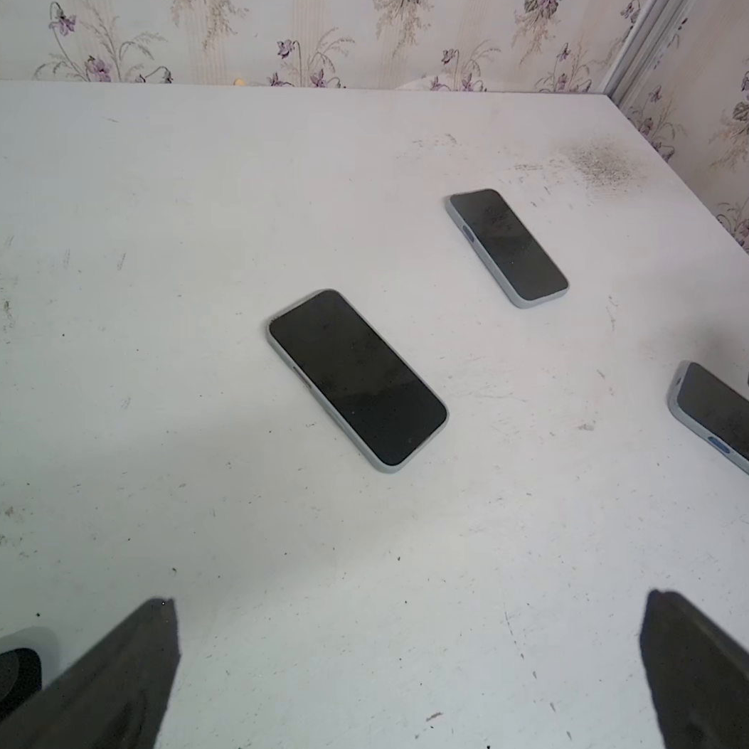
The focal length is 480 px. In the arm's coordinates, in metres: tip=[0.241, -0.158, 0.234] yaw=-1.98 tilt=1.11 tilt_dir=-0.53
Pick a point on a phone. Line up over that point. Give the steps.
Phone: pixel (373, 395)
Spot straight below the gripper: (309, 693)
Error right in the image: about 0.027 m
Error up in the image: about 0.177 m
Image right, in the arm's axes = (cos(yaw), sin(yaw)) = (cos(-1.98), sin(-1.98)) = (-0.398, -0.917)
Image up, in the arm's axes = (-sin(yaw), cos(yaw)) = (0.917, -0.398)
Move = error right * image right + error up * image up = 0.027 * (-0.398, -0.917) + 0.177 * (0.917, -0.398) = (0.152, -0.095) m
Goal = tip + move = (0.241, -0.158) + (0.152, -0.095) = (0.393, -0.253) m
Distance to move = sqrt(0.152^2 + (-0.095)^2) = 0.179 m
Lined up to begin with (within 0.02 m)? 0.179 >= 0.02, so no
